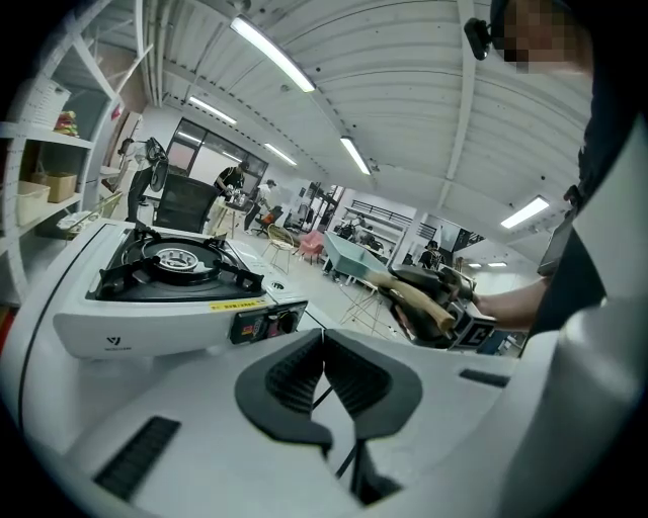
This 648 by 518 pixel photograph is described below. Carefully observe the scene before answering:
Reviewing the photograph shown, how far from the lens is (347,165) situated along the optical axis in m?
3.669

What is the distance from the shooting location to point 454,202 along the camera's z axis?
2740mm

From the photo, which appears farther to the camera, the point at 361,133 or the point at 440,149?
the point at 361,133

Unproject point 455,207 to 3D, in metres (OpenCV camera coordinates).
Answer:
(3.140, -1.176, 2.896)

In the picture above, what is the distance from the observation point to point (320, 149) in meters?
3.355

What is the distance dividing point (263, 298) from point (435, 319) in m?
0.215

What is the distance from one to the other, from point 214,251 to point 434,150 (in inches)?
114.72

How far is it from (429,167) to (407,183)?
92.6 centimetres

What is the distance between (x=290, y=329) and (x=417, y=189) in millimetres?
4117

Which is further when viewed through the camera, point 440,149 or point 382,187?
point 382,187

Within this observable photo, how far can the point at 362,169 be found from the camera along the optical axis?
2.834 m

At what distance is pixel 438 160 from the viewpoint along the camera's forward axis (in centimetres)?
190.5

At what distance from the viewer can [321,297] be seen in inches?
91.09

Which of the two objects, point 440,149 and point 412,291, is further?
point 440,149

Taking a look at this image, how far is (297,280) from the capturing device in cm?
255.9

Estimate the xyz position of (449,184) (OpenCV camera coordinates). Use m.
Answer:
(2.203, -1.274, 2.091)

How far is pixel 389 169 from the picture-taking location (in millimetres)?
2926

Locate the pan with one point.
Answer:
(355, 260)
